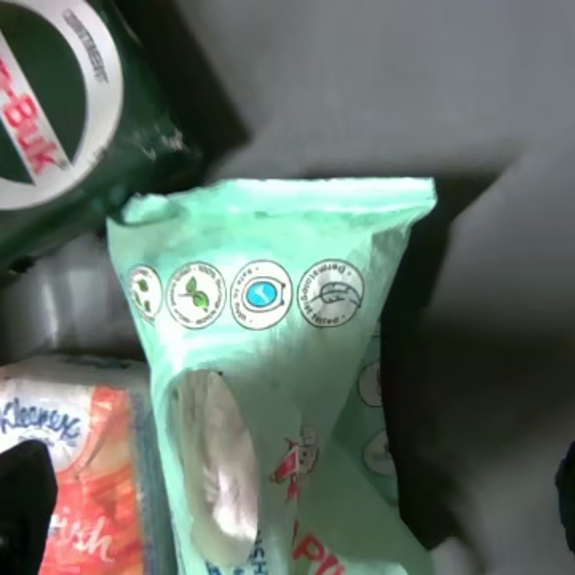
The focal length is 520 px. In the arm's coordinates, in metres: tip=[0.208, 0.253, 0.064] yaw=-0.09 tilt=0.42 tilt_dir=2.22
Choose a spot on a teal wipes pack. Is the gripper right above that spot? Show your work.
Teal wipes pack: at (256, 261)
Where the gripper would land: (319, 432)
Offset right in the picture: about -0.014 m
Offset up in the picture: about 0.037 m
Picture right, in the arm's axes = (cos(yaw), sin(yaw)) = (cos(-0.09), sin(-0.09)) = (0.996, -0.090)
Picture up, in the arm's axes = (-sin(yaw), cos(yaw)) = (0.090, 0.996)
Move = offset right * picture right + offset up * picture up = -0.014 * (0.996, -0.090) + 0.037 * (0.090, 0.996) = (-0.011, 0.038) m
Goal = tip + move = (0.208, 0.253) + (-0.011, 0.038) = (0.197, 0.291) m
Length of the move = sqrt((-0.011)^2 + 0.038^2) = 0.040 m
Lined up (within 0.02 m)? 0.040 >= 0.02, so no
